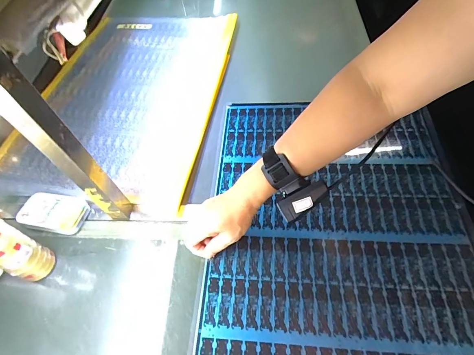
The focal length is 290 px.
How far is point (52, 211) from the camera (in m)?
0.478
